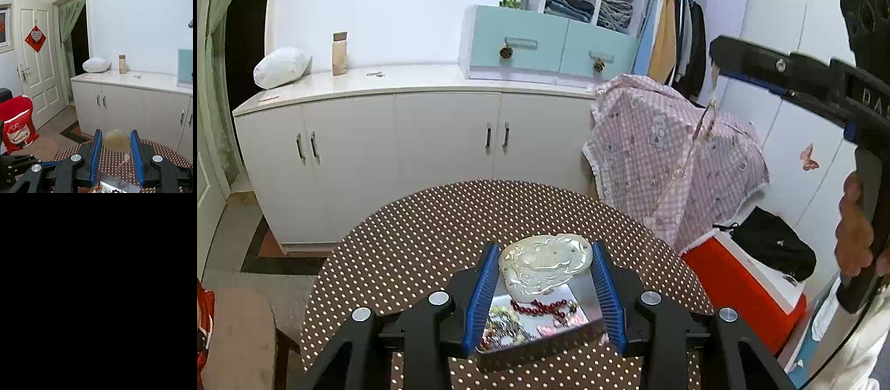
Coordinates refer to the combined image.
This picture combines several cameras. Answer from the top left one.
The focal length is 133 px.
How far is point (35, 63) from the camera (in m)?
1.602
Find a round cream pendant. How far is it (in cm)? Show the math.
Position in the image: (116, 142)
Edges: (115, 151), (118, 129)
Apparent size = sqrt((118 - 115)^2 + (151 - 129)^2) = 22 px
Physical size ≈ 2.1 cm
Depth = focal length * physical size / apparent size = 133 * 2.1 / 22 = 12.7 cm
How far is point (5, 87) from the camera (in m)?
1.251
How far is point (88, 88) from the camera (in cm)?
124.5
